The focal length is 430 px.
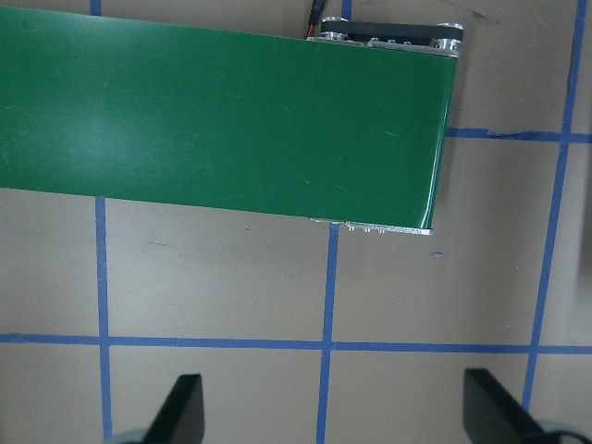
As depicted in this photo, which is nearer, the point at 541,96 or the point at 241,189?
the point at 241,189

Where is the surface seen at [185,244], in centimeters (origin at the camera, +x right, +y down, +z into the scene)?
(-12.3, 2.7, 45.3)

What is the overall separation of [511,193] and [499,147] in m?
0.05

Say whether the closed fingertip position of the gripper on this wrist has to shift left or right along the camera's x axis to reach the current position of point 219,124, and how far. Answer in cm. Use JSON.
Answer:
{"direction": "left", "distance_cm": 8.1}

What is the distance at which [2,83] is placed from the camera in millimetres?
357

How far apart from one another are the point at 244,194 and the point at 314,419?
11.35 inches

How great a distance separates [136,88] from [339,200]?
0.652ft

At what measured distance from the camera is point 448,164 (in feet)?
1.48

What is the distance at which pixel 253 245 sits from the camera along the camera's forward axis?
45.6 cm

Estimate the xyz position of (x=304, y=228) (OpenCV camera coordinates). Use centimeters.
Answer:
(0.3, 1.0, 45.6)

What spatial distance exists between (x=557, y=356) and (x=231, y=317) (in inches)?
14.91

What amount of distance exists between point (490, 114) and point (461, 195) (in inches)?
3.49

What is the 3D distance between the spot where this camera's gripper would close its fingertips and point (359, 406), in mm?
375

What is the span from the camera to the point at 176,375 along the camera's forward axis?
0.48 m

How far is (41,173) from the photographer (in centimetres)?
36.9

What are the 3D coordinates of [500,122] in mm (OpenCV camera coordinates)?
(207, -101, 445)

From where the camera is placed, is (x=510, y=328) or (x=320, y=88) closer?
(x=320, y=88)

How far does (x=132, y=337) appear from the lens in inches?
18.48

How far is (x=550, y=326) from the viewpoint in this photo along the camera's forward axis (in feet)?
1.60

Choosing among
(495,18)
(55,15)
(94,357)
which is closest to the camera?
(55,15)

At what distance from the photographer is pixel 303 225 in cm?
45.5

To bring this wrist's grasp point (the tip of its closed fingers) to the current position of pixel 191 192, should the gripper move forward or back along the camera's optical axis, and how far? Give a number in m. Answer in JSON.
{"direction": "forward", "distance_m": 0.215}

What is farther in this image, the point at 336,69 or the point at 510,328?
the point at 510,328

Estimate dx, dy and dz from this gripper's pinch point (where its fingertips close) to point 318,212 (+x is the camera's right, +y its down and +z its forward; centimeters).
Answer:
(0.4, -6.6, 22.1)

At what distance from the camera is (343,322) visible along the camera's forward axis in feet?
1.56

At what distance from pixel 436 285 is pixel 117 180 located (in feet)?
1.12

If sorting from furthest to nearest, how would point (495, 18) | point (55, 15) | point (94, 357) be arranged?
1. point (94, 357)
2. point (495, 18)
3. point (55, 15)
